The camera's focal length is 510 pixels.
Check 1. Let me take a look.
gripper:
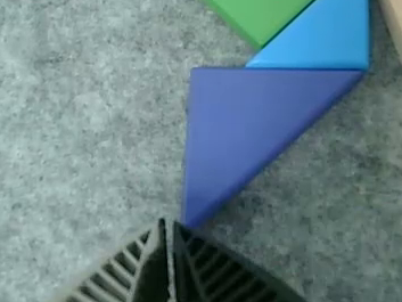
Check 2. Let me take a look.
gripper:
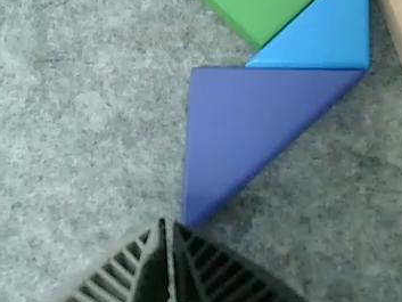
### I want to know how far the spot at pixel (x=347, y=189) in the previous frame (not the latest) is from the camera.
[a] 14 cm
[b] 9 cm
a

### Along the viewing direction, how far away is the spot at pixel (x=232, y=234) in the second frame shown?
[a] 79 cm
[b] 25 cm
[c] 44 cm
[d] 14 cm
d

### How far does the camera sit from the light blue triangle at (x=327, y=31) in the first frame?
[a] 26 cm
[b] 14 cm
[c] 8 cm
b

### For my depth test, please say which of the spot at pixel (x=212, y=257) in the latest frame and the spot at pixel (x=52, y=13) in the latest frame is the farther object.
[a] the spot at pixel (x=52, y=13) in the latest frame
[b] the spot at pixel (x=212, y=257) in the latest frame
a

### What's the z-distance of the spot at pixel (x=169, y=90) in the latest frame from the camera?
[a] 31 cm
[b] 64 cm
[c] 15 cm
c

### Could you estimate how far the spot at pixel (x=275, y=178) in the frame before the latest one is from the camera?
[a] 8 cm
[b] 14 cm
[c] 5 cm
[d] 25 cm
b

